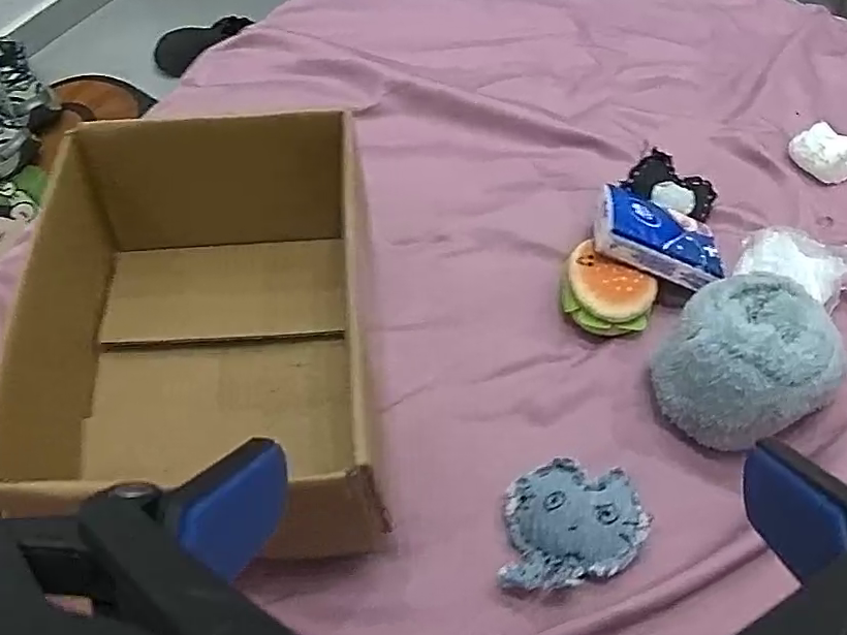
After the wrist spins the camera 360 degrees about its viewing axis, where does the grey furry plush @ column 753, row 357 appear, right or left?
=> right
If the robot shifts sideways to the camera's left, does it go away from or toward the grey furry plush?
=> away from
